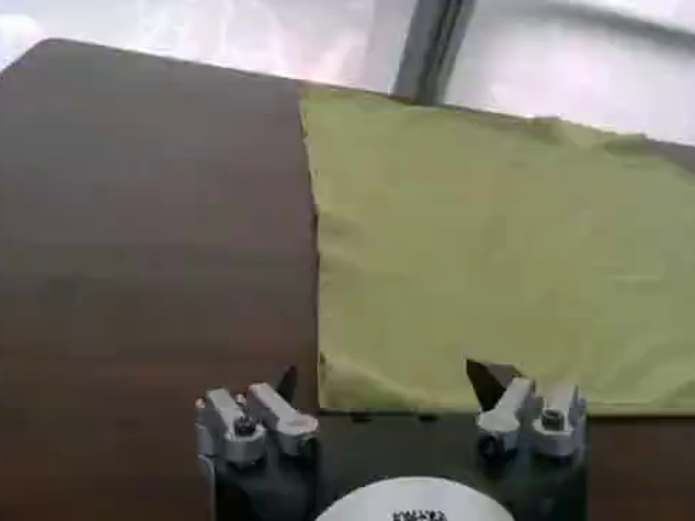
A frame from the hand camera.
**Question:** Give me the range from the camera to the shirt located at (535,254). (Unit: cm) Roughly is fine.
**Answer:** 41 cm

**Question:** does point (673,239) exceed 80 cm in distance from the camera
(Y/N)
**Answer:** N

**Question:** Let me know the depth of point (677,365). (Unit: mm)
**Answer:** 329 mm

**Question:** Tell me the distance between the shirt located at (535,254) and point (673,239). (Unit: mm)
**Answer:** 184 mm

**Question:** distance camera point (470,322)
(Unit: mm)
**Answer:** 328 mm

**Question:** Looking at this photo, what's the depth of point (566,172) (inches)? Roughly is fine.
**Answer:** 22 in

